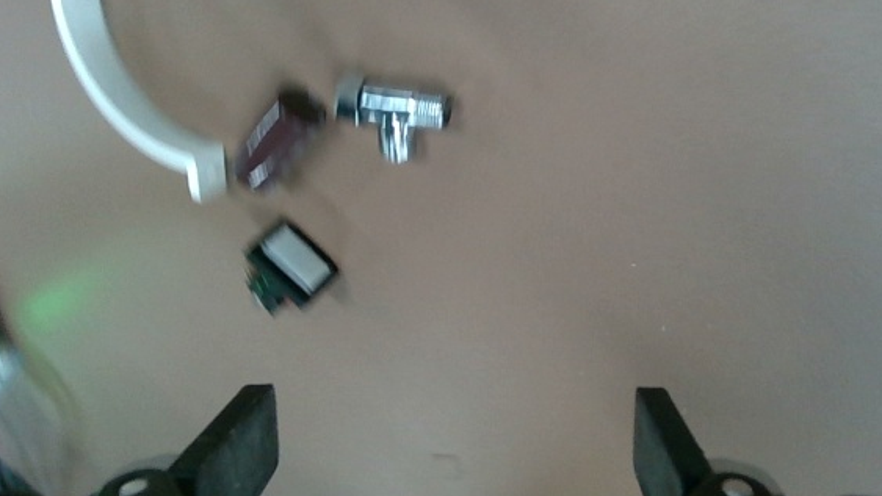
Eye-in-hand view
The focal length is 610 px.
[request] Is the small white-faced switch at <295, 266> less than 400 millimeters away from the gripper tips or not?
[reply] Yes.
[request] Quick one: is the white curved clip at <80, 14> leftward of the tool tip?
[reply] Yes.
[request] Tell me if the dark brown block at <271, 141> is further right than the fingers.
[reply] No.
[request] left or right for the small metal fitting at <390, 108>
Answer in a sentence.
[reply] The lateral correction needed for the small metal fitting at <390, 108> is to the left.
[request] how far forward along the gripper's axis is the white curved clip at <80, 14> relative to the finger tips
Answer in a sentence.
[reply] The along-axis distance from the fingertips to the white curved clip at <80, 14> works out to 195 millimeters.
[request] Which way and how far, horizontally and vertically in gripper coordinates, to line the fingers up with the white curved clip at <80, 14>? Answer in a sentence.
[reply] The sideways and vertical offset from the gripper's axis to the white curved clip at <80, 14> is 228 millimeters to the left and 147 millimeters up.
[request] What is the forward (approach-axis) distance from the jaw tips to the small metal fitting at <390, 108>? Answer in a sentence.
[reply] The approach-axis offset between the TCP and the small metal fitting at <390, 108> is 150 millimeters.
